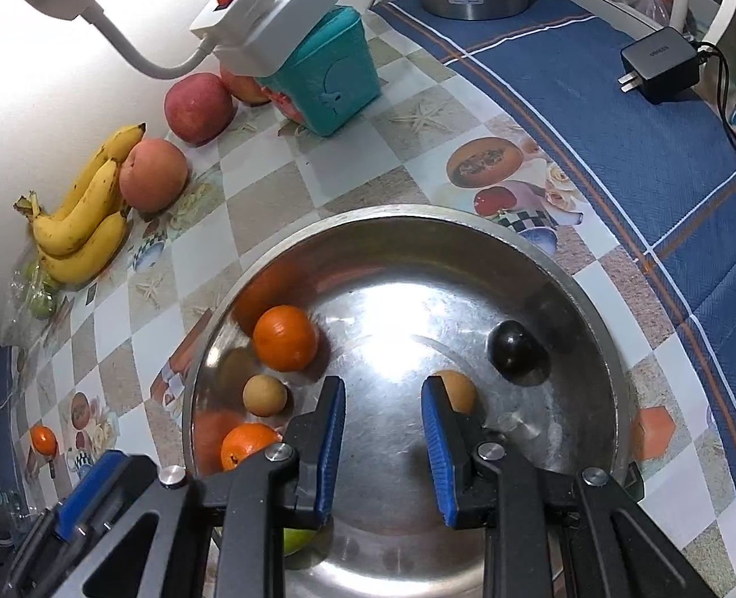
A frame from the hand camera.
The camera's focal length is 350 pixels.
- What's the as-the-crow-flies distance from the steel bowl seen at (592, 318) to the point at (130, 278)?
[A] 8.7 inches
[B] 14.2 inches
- B
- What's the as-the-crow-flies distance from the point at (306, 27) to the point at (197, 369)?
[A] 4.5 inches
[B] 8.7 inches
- B
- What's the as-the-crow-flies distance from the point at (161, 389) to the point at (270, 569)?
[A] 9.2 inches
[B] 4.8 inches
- A
